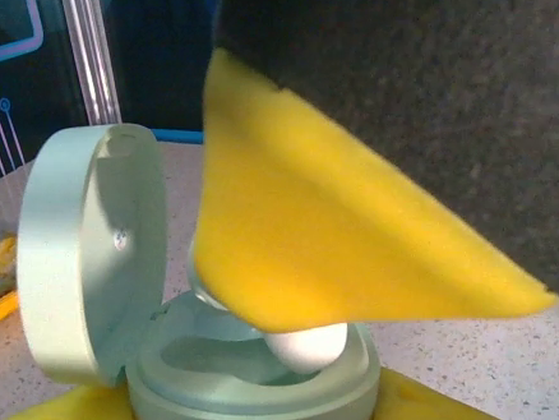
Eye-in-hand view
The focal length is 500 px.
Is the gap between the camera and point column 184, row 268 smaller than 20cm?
no
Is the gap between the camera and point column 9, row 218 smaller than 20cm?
no
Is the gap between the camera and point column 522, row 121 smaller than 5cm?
yes
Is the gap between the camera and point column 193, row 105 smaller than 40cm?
no
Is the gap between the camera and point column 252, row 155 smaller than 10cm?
yes
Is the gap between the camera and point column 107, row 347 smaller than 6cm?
no
